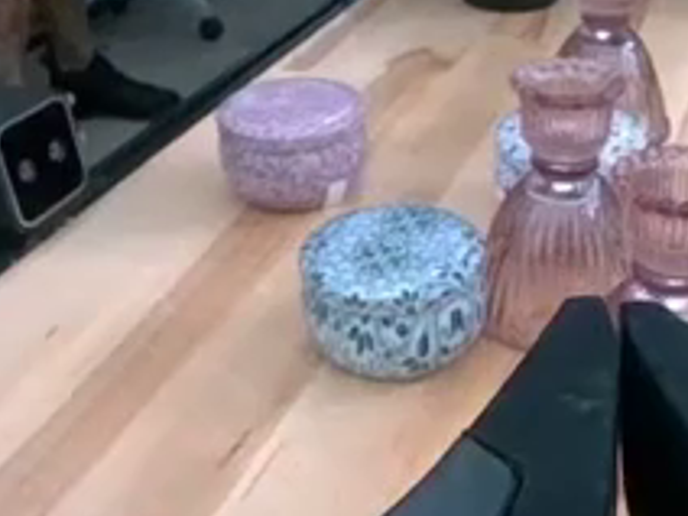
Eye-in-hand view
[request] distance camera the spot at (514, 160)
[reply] 16.6 in
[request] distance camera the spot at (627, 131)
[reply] 16.6 in
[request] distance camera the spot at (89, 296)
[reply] 16.5 in
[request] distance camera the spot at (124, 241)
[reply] 17.9 in
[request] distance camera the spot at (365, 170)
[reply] 19.5 in
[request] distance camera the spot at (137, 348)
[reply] 15.3 in
